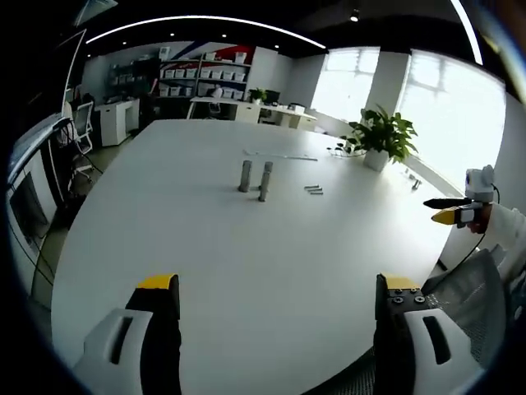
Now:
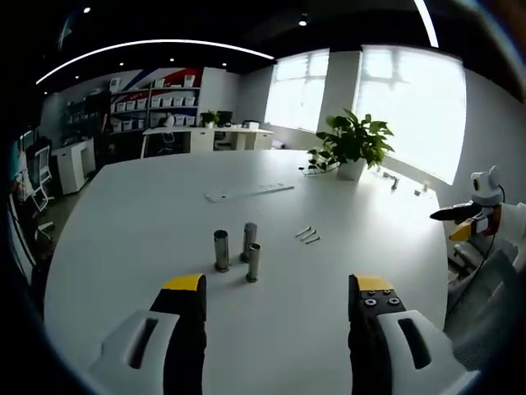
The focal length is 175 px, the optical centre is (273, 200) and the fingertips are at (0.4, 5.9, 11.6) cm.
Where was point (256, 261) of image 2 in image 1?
[266, 183]
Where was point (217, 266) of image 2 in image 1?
[240, 188]
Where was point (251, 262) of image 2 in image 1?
[264, 184]
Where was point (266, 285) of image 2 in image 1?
[271, 207]
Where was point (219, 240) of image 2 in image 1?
[245, 169]
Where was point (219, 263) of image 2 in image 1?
[242, 187]
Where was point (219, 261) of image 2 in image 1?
[242, 185]
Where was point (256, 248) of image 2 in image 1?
[268, 172]
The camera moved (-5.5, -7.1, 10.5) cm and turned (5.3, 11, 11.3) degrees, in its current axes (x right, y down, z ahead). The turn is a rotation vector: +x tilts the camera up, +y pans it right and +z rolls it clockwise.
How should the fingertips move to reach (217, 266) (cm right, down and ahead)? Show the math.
In image 1: (240, 188)
Lens distortion: too large to triangulate
Estimated depth ≈ 23.7 cm
Right of the camera ≈ -8.4 cm
Down from the camera ≈ 9.7 cm
From the fingertips = (right, down, depth) - fingertips = (-8.4, 9.7, 23.7) - (0.4, 5.9, 11.6) = (-8.8, 3.8, 12.1) cm
Is that point where the fingertips would close? no
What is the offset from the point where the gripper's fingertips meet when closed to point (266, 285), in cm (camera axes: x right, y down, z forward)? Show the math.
In image 1: (271, 207)
Lens distortion: too large to triangulate
Estimated depth ≈ 22.9 cm
Right of the camera ≈ -1.0 cm
Down from the camera ≈ 12.1 cm
From the fingertips = (right, down, depth) - fingertips = (-1.0, 12.1, 22.9) - (0.4, 5.9, 11.6) = (-1.4, 6.2, 11.3) cm
Is that point where the fingertips would close? no
